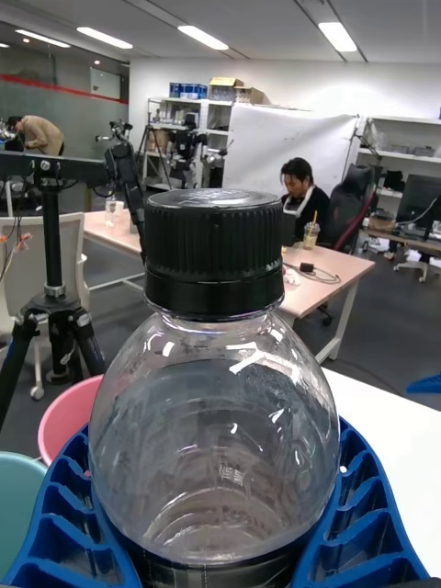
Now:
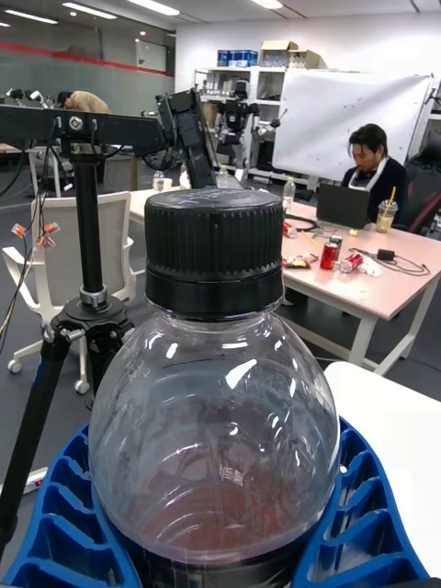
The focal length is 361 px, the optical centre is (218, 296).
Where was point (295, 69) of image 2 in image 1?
[241, 103]
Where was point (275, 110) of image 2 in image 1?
[223, 139]
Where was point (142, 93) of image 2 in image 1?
[96, 118]
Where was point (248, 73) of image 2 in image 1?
[199, 104]
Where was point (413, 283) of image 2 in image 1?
[325, 289]
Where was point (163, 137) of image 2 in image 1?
[107, 174]
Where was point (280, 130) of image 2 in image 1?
[228, 158]
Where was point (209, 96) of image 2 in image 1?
[162, 123]
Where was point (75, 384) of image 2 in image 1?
[31, 390]
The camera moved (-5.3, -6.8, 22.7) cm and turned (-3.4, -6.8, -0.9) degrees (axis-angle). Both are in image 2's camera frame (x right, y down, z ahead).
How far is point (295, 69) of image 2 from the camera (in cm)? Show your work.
Match in image 1: (241, 103)
Lens distortion: small
Without the rotation = (241, 103) rotated by (3.4, 6.8, 0.9) degrees = (290, 72)
Parallax in x = 290 - 295 = -5 px, too small to triangulate
Depth ≈ 578.1 cm
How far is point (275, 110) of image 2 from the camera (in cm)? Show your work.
Match in image 1: (223, 139)
Lens distortion: small
Without the rotation = (223, 139) rotated by (3.4, 6.8, 0.9) degrees = (270, 112)
Parallax in x = 270 - 275 = -5 px, too small to triangulate
Depth ≈ 637.2 cm
